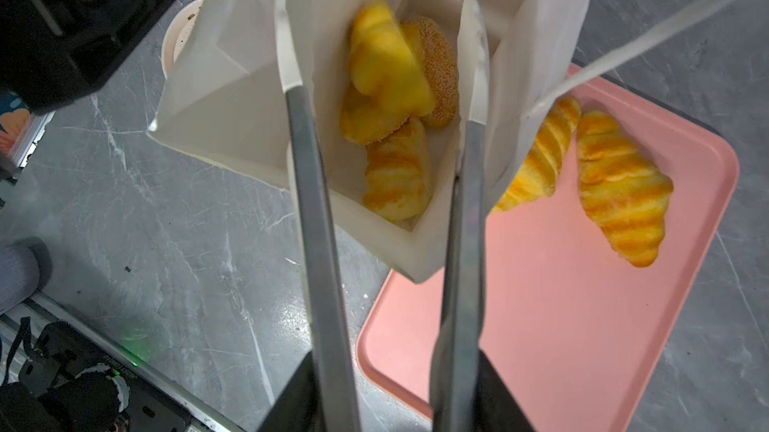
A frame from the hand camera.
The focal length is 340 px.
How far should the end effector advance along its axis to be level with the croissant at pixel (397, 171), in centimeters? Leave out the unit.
21.4
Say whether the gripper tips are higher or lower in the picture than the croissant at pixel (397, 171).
lower
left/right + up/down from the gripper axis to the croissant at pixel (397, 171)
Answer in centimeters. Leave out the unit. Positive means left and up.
-0.8, -5.2
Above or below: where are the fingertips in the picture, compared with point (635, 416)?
above
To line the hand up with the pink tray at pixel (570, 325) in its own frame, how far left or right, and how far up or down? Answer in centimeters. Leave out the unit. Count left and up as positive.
-18.5, -20.7
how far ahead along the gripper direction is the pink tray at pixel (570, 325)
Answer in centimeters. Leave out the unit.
18.7
